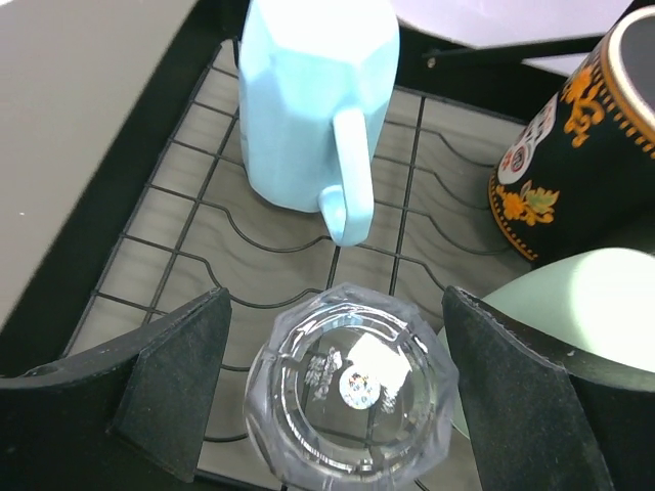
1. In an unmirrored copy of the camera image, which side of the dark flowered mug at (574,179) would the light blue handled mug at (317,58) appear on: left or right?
left
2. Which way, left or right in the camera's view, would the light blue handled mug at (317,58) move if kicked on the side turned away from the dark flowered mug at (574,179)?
right
